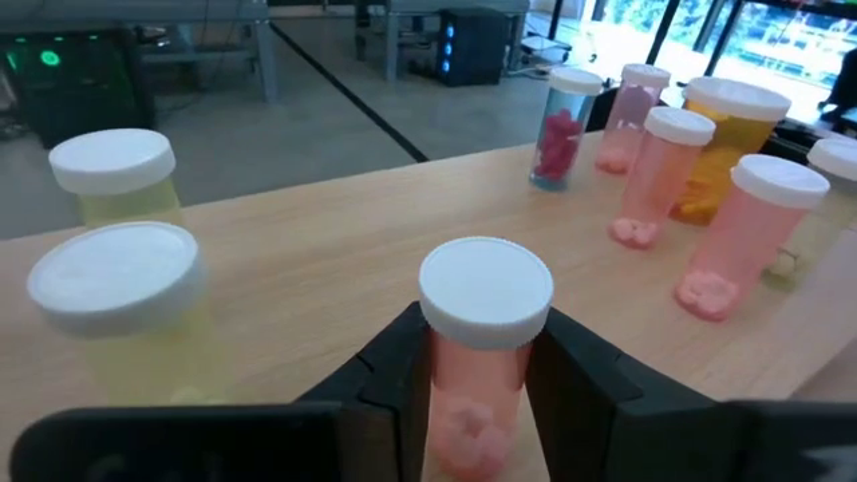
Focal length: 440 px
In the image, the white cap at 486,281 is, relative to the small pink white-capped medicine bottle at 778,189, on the left.
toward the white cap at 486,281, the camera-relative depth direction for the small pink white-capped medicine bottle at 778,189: closer
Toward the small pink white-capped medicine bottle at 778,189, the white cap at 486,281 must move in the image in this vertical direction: up.
